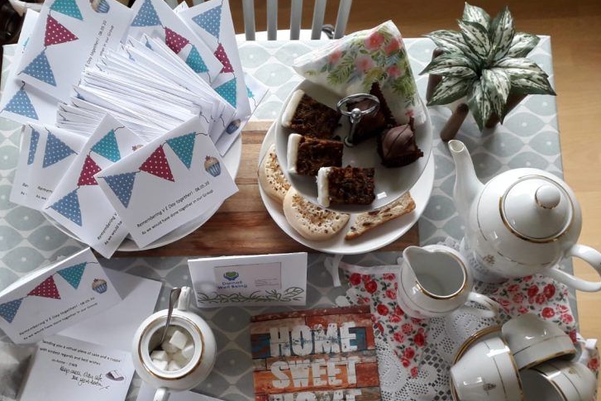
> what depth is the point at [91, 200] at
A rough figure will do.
That's 95 centimeters.
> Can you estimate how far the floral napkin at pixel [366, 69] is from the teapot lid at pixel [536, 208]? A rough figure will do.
Roughly 24 centimeters in a straight line.
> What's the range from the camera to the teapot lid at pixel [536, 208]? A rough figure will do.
Depth: 84 centimeters.
